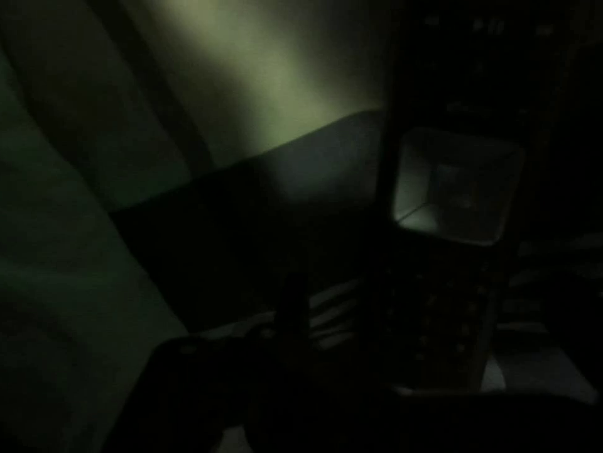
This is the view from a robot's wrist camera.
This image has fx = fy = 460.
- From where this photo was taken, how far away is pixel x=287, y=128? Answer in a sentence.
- Looking through the camera, pixel x=287, y=128 is about 14.8 cm away.
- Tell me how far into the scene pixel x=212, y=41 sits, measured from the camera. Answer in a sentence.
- Pixel x=212, y=41 is at a depth of 13.6 cm.
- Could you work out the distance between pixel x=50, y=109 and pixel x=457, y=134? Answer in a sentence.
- The distance of pixel x=50, y=109 from pixel x=457, y=134 is about 12.5 cm.
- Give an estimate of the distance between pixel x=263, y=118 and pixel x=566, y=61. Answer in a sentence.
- The actual distance between pixel x=263, y=118 and pixel x=566, y=61 is close to 8.7 cm.
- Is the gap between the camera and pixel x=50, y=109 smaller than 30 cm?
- yes
